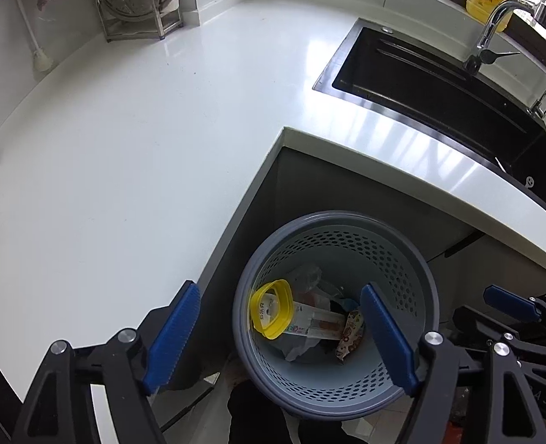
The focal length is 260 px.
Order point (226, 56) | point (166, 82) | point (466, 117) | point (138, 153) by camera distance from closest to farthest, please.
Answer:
point (138, 153) < point (166, 82) < point (226, 56) < point (466, 117)

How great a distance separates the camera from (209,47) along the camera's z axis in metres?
0.406

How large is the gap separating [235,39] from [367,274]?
1.692 ft

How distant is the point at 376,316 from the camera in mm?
96

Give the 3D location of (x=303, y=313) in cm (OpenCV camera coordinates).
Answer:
(4.9, 14.9, 40.4)

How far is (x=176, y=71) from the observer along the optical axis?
0.370 m

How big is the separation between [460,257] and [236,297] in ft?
1.379

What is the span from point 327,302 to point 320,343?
0.280ft

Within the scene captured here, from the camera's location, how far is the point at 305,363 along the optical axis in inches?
18.45

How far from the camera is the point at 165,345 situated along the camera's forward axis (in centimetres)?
7.7

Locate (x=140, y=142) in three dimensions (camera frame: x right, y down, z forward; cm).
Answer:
(-17.5, -10.3, 29.7)

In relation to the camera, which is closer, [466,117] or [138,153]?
[138,153]

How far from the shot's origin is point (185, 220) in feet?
0.826

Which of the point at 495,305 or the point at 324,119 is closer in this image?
the point at 495,305

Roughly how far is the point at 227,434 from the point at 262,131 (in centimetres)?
106.2

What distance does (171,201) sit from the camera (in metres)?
0.260

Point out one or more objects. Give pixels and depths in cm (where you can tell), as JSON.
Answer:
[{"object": "dark sink", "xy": [450, 102], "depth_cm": 54.8}, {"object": "yellow ring-shaped lid", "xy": [271, 308]}, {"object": "grey perforated bin", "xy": [336, 314], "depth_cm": 46.4}, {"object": "white countertop", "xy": [121, 153], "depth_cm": 29.0}]

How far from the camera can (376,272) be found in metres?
0.402
